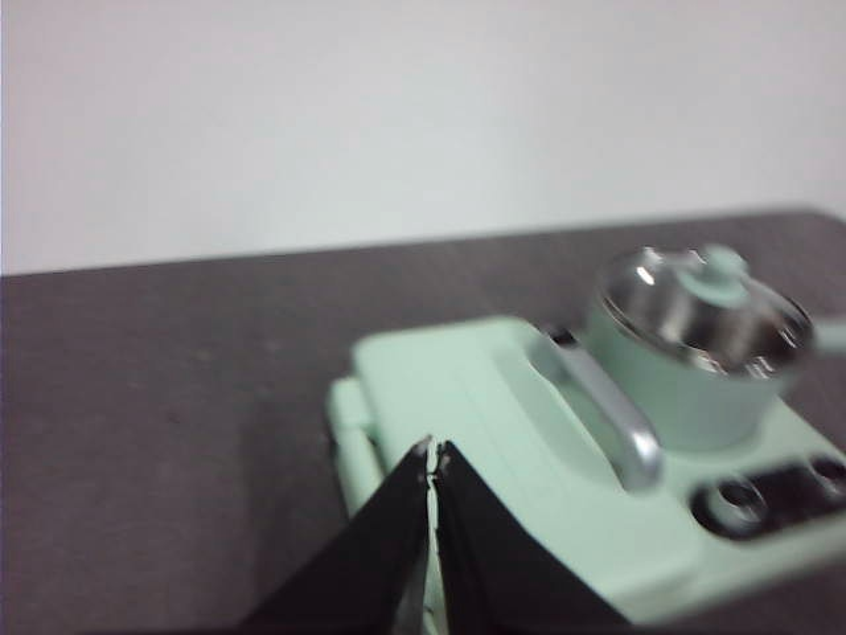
teleop check: sideways distance from claw to the small steamer?
[A] left by 17.9 centimetres [B] right by 17.9 centimetres
B

Give the lateral move that would center the gripper on the steel handle.
[A] right by 11.0 centimetres [B] left by 11.0 centimetres
A

How far in front of the tool tip does the steel handle sit along the tool axis, ignoring sideways offset?
[A] 5.7 centimetres [B] 24.5 centimetres [C] 11.8 centimetres [D] 2.8 centimetres
B

If the end effector travels 10 centimetres straight along where it's pointed, does it stop short of the small steamer?
[A] Yes [B] No
A

